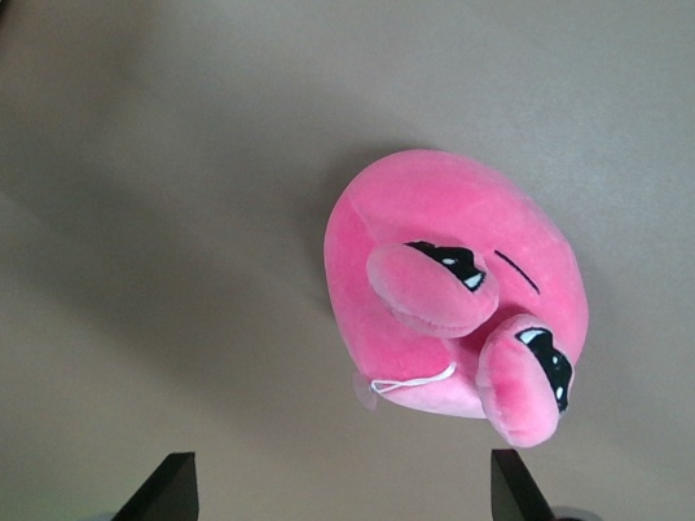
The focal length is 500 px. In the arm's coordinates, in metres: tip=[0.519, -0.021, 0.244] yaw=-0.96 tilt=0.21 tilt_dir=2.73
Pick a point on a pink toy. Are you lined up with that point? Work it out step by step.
Pink toy: pixel (456, 287)
Spot straight below the gripper: (392, 343)
Error right in the image ~ 0.035 m
Error up in the image ~ 0.044 m
Image right, in the arm's axes = (cos(yaw), sin(yaw)) = (cos(-0.96), sin(-0.96)) = (0.574, -0.819)
Image up, in the arm's axes = (-sin(yaw), cos(yaw)) = (0.819, 0.574)
Move = error right * image right + error up * image up = 0.035 * (0.574, -0.819) + 0.044 * (0.819, 0.574) = (0.056, -0.003) m
Goal = tip + move = (0.519, -0.021) + (0.056, -0.003) = (0.575, -0.024) m
Distance to move = sqrt(0.056**2 + (-0.003)**2) = 0.056 m
Lined up (within 0.02 m)? 0.056 >= 0.02, so no
